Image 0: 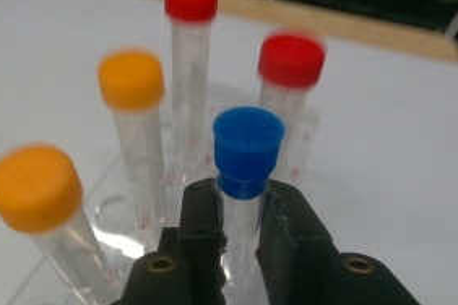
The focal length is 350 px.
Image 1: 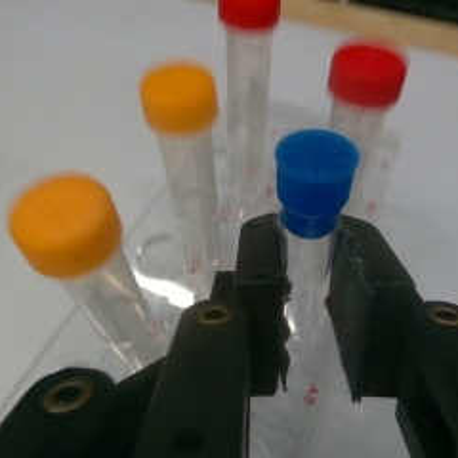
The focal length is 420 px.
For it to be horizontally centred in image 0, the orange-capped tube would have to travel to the right.
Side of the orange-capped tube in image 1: left.
